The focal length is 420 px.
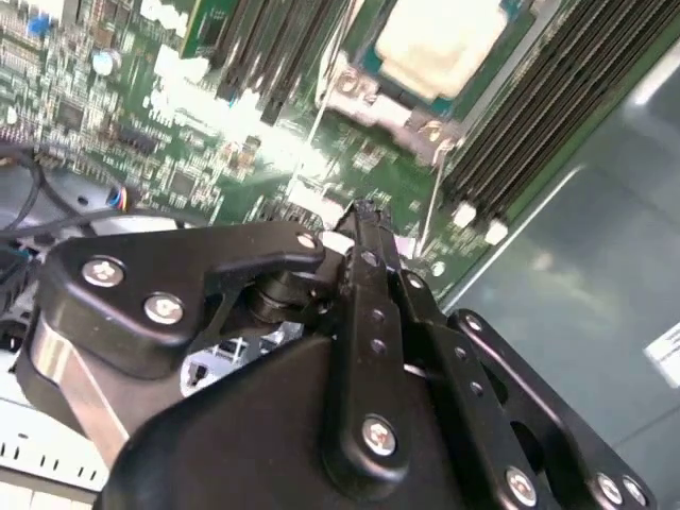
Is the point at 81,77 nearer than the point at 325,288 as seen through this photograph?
No

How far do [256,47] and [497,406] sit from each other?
16.7 cm

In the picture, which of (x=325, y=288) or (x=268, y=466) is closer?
(x=268, y=466)

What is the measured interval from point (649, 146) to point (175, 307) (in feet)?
0.634

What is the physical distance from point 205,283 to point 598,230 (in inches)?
6.52

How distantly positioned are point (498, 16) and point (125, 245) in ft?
0.549

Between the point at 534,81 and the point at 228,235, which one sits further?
the point at 534,81

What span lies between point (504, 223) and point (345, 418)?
0.178 m

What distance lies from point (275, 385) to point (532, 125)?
18.4cm

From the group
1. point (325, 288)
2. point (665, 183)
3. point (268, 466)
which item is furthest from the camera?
point (665, 183)

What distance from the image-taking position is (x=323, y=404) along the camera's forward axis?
0.070 meters

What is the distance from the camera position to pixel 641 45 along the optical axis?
17.8 cm

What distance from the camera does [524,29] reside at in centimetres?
17.5

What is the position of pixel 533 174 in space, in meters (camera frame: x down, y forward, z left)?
(-0.039, 0.211, -0.098)

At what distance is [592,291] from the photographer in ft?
0.543

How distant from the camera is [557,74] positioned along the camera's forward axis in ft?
0.608

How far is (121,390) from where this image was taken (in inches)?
2.50

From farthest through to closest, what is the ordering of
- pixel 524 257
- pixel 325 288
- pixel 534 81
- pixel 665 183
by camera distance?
1. pixel 524 257
2. pixel 534 81
3. pixel 665 183
4. pixel 325 288

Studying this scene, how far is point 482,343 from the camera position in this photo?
0.111 meters

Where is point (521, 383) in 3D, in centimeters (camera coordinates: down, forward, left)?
(3.2, 10.3, -4.5)

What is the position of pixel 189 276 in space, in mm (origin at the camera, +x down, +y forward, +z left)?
(4, 78, 27)

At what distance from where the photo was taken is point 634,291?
14.9 centimetres

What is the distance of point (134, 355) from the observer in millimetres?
64
